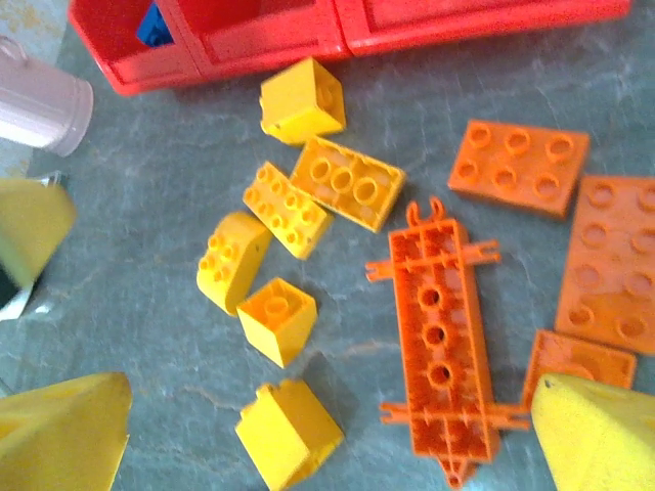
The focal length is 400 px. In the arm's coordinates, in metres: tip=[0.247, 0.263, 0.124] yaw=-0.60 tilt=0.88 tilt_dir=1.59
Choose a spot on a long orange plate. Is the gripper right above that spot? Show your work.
Long orange plate: at (439, 343)
Going straight down, the gripper lands at: (455, 367)
Gap right in the image: about -0.007 m
Gap up in the image: about 0.010 m
Image right, in the arm's axes = (cos(yaw), sin(yaw)) = (cos(-0.60), sin(-0.60)) = (0.825, -0.565)
Image up, in the arm's axes = (-sin(yaw), cos(yaw)) = (0.565, 0.825)
Move = gap right * image right + gap up * image up = -0.007 * (0.825, -0.565) + 0.010 * (0.565, 0.825) = (0.000, 0.012) m
New position = tip + move = (0.247, 0.263) + (0.000, 0.012) = (0.247, 0.275) m
Length of the move = sqrt(0.000^2 + 0.012^2) = 0.012 m
Lined up (within 0.02 m)? 0.012 < 0.02, so yes
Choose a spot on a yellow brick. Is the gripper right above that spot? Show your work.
Yellow brick: at (289, 431)
Going straight down, the gripper lands at: (455, 367)
Gap right in the image: about -0.078 m
Gap up in the image: about -0.031 m
Image right, in the arm's axes = (cos(yaw), sin(yaw)) = (cos(-0.60), sin(-0.60)) = (0.825, -0.565)
Image up, in the arm's axes = (-sin(yaw), cos(yaw)) = (0.565, 0.825)
Move = gap right * image right + gap up * image up = -0.078 * (0.825, -0.565) + (-0.031) * (0.565, 0.825) = (-0.082, 0.018) m
New position = tip + move = (0.247, 0.263) + (-0.082, 0.018) = (0.165, 0.281) m
Length of the move = sqrt((-0.082)^2 + 0.018^2) = 0.084 m
Lined up (within 0.02 m)? 0.084 >= 0.02, so no
